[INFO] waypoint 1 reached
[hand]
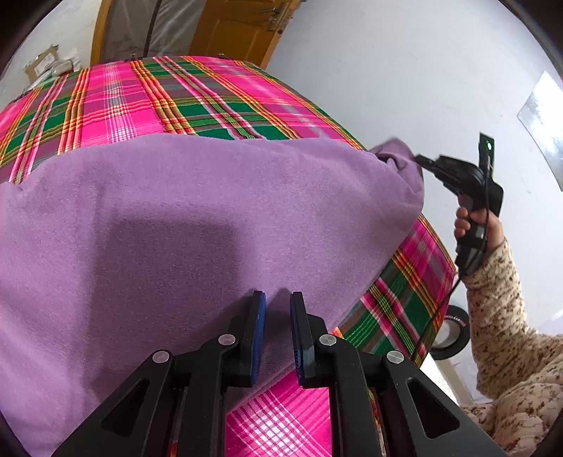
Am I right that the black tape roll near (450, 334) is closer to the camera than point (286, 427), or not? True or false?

false

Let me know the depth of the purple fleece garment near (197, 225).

121 mm

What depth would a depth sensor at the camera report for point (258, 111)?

281 mm

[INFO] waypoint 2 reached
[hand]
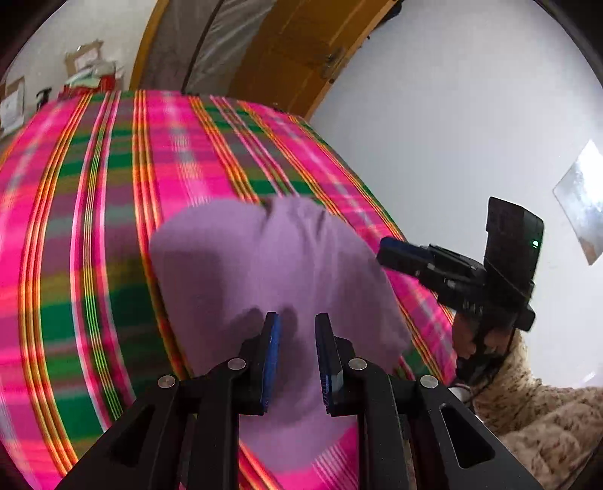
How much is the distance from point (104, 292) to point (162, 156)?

199 mm

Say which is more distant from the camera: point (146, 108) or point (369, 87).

point (369, 87)

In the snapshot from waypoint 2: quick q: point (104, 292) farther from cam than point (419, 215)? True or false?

false

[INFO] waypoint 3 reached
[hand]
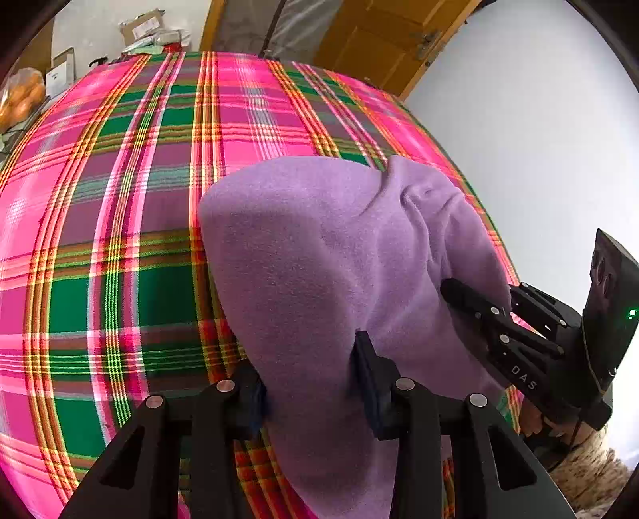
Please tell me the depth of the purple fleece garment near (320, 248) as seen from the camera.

118 mm

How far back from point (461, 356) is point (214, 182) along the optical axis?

33 mm

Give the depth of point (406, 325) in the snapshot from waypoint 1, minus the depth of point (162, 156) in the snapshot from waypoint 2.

-79 mm

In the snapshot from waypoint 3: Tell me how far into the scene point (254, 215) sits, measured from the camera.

113 mm

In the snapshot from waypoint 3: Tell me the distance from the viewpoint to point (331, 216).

138 mm

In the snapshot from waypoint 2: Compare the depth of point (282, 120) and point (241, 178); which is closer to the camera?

point (241, 178)

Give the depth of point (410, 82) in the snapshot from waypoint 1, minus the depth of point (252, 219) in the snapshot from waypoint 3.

498 mm

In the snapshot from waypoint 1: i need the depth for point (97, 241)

87 mm

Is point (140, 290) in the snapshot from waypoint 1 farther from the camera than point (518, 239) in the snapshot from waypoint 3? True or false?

false

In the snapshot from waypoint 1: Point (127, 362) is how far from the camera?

75 mm

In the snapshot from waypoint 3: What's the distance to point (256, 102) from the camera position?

249 mm

